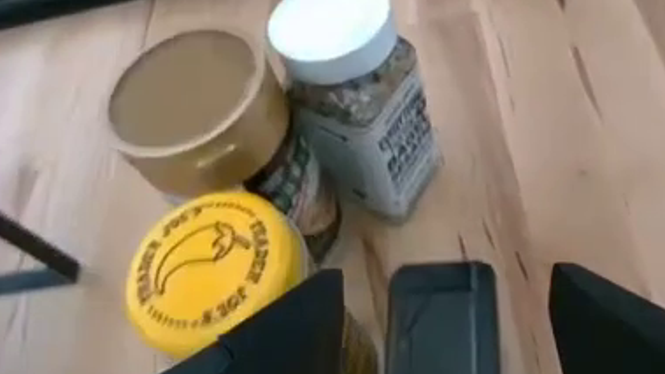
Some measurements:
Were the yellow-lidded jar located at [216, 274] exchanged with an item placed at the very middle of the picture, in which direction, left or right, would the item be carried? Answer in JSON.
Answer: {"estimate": "left"}
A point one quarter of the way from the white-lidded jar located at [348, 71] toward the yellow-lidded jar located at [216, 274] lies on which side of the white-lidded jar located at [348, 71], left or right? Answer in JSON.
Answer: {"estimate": "left"}
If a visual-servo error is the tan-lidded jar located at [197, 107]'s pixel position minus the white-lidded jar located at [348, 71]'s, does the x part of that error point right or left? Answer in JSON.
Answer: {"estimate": "left"}
